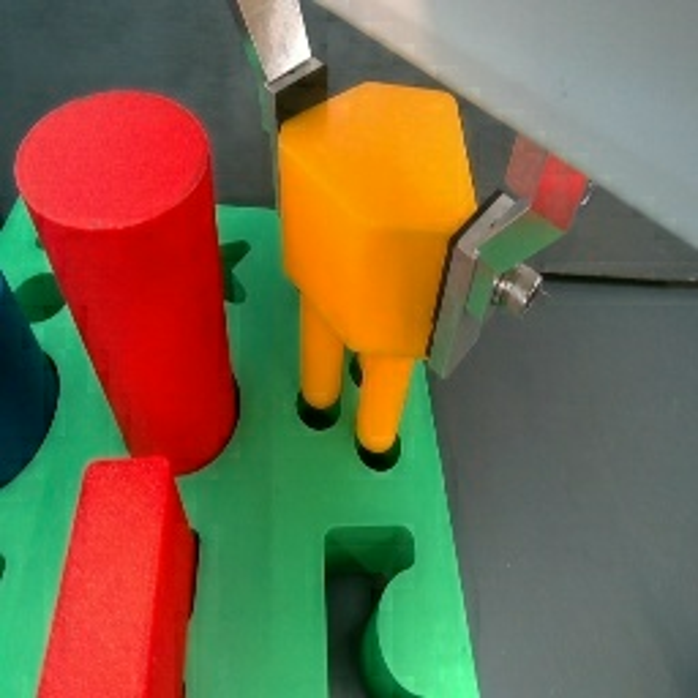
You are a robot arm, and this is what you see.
**Estimate how far from the lens pixel (293, 557) is. Answer in cm. Reply in plain English.**
The camera sees pixel (293, 557) at a depth of 17.1 centimetres.

**Estimate how far from the lens pixel (295, 633) is. Answer in cm. Reply in plain English.**
The camera sees pixel (295, 633) at a depth of 15.8 centimetres.

**Estimate how far from the lens pixel (568, 194) is. Answer in cm. Reply in plain English.**
The camera sees pixel (568, 194) at a depth of 8.9 centimetres.

**Estimate how far from the lens pixel (413, 372) is. Answer in cm. Reply in plain English.**
The camera sees pixel (413, 372) at a depth of 22.3 centimetres.

**Estimate how far from the lens pixel (666, 423) is. Answer in cm. Reply in plain English.**
The camera sees pixel (666, 423) at a depth of 29.1 centimetres.

